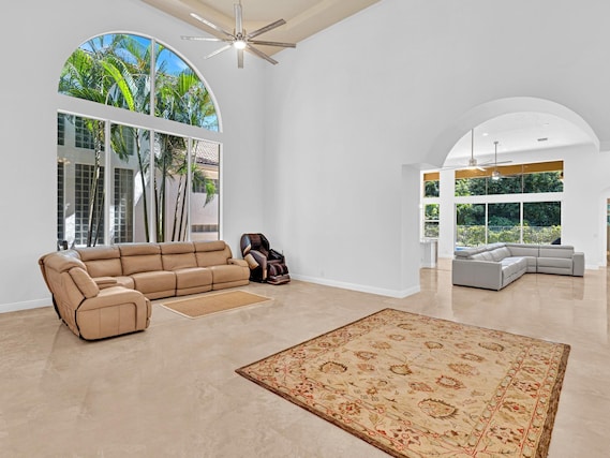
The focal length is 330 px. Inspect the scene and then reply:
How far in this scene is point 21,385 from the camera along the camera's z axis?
2.60 m

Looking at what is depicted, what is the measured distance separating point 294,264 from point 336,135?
297 centimetres

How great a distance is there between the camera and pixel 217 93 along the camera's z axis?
7.36 m

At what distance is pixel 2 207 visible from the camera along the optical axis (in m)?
4.58

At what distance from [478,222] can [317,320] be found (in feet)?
33.9

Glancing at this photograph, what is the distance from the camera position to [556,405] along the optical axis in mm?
2537

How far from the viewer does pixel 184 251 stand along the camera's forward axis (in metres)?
6.43

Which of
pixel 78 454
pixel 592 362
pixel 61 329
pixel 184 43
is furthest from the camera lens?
pixel 184 43

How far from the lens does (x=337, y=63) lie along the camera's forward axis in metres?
6.77

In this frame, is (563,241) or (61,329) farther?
(563,241)

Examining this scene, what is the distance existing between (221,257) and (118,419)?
4.81 meters

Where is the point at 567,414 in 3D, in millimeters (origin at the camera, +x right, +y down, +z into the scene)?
(1842, 1305, 2425)

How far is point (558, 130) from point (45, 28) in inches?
450

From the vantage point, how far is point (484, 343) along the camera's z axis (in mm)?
3787

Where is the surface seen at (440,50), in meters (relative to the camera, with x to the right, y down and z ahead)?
(2.17, -2.88, 5.49)

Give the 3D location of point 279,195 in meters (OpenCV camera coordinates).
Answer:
(-0.63, -0.80, 7.99)

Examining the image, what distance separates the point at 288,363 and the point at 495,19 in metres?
5.51

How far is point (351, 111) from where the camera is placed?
6.55m

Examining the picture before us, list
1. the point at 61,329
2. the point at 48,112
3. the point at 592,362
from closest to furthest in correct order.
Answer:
the point at 592,362 < the point at 61,329 < the point at 48,112

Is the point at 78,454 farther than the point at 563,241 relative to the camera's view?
No

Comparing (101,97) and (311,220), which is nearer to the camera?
(101,97)

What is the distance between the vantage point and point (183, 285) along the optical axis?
5.79 metres

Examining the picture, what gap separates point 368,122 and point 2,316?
650 centimetres
